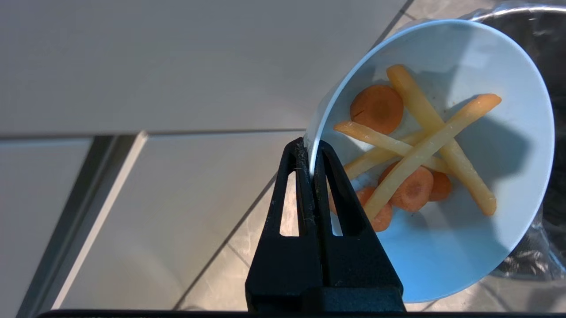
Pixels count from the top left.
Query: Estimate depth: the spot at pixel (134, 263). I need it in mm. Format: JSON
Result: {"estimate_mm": 305}
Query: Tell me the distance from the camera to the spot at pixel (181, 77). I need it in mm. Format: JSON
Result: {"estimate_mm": 161}
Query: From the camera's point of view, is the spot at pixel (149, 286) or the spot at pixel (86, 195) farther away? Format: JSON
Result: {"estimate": "spot at pixel (149, 286)"}
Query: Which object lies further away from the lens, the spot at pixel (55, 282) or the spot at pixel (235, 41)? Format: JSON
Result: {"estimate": "spot at pixel (55, 282)"}
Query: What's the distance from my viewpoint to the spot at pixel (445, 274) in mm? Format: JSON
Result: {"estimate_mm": 153}
